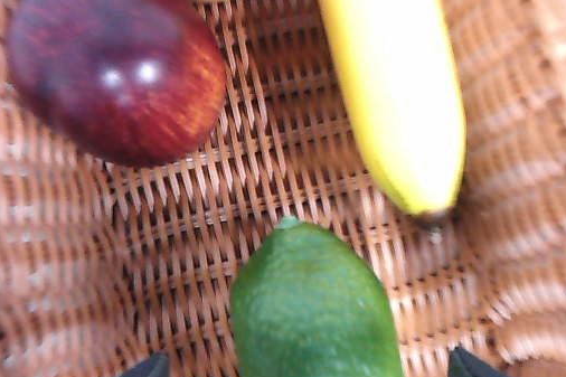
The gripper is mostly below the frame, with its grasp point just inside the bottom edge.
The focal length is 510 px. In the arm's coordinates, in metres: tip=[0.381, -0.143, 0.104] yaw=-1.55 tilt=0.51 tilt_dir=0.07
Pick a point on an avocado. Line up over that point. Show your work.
Avocado: pixel (319, 358)
Going straight down, the gripper lands at: (315, 358)
Error right in the image ≈ 0.001 m
Error up in the image ≈ 0.000 m
Image right, in the arm's axes = (cos(yaw), sin(yaw)) = (cos(-1.55), sin(-1.55)) = (0.021, -1.000)
Image up, in the arm's axes = (-sin(yaw), cos(yaw)) = (1.000, 0.021)
Move = error right * image right + error up * image up = 0.001 * (0.021, -1.000) + 0.000 * (1.000, 0.021) = (0.000, -0.001) m
Target = tip + move = (0.381, -0.143) + (0.000, -0.001) = (0.381, -0.144) m
Distance to move = sqrt(0.000^2 + (-0.001)^2) = 0.001 m
Lined up before the move (within 0.02 m)? 0.001 < 0.02, so yes
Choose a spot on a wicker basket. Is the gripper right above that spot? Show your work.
Wicker basket: pixel (525, 253)
Going straight down, the gripper lands at: (315, 358)
Error right in the image ≈ 0.071 m
Error up in the image ≈ 0.033 m
Image right, in the arm's axes = (cos(yaw), sin(yaw)) = (cos(-1.55), sin(-1.55)) = (0.021, -1.000)
Image up, in the arm's axes = (-sin(yaw), cos(yaw)) = (1.000, 0.021)
Move = error right * image right + error up * image up = 0.071 * (0.021, -1.000) + 0.033 * (1.000, 0.021) = (0.034, -0.070) m
Target = tip + move = (0.381, -0.143) + (0.034, -0.070) = (0.415, -0.213) m
Distance to move = sqrt(0.034^2 + (-0.070)^2) = 0.078 m
Lined up (within 0.02 m)? 0.078 >= 0.02, so no
